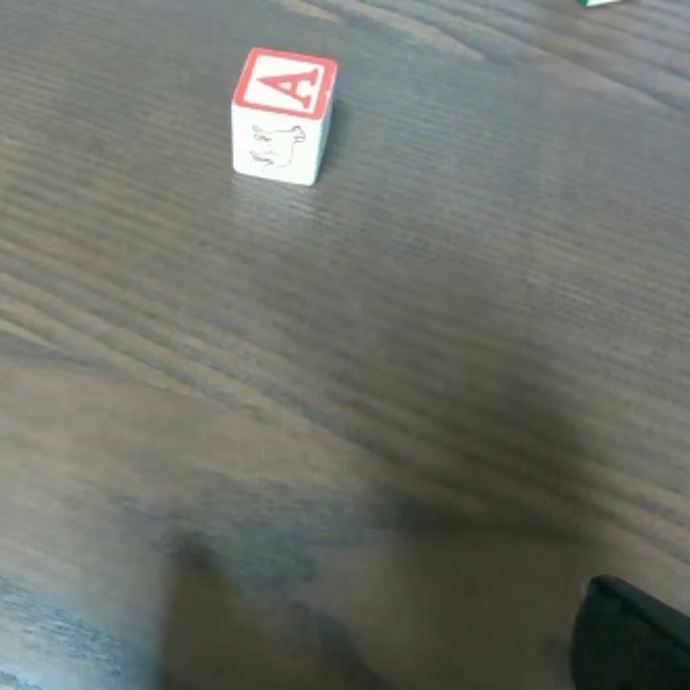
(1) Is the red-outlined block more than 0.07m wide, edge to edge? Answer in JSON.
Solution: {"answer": false}
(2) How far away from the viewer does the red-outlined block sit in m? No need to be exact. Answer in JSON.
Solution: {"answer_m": 0.22}
